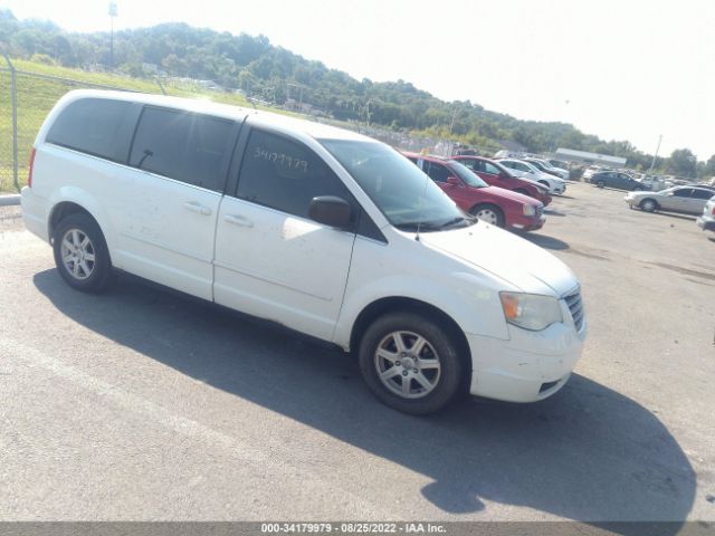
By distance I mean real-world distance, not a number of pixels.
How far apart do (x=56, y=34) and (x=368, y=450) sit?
172 feet

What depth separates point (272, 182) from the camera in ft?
14.6

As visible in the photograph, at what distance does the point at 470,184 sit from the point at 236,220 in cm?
879

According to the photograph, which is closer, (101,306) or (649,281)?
(101,306)

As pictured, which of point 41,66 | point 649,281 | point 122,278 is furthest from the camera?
point 41,66

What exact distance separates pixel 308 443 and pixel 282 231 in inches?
61.9

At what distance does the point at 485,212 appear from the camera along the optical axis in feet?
40.3

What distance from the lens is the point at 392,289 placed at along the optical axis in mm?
3920

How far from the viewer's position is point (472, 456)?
3646 millimetres

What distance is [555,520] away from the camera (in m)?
3.13

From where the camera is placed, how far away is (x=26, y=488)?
2.82 metres

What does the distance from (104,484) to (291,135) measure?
2.77 meters

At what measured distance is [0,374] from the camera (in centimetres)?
384

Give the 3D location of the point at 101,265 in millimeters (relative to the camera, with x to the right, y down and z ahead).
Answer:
(-2360, -26, 5238)

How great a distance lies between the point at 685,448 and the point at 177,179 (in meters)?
4.46

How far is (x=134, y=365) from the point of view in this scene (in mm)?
4211

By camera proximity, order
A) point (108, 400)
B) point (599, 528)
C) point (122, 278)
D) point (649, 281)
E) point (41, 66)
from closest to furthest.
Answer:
1. point (599, 528)
2. point (108, 400)
3. point (122, 278)
4. point (649, 281)
5. point (41, 66)

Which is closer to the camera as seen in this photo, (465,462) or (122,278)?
(465,462)

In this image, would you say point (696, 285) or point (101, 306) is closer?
point (101, 306)

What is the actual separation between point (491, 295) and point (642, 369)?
287 cm

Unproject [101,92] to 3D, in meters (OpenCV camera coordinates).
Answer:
(-2.47, -1.69, 5.47)

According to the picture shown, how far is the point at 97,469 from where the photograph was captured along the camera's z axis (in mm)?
3031

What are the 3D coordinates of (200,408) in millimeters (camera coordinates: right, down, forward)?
(-1036, 925, 3756)
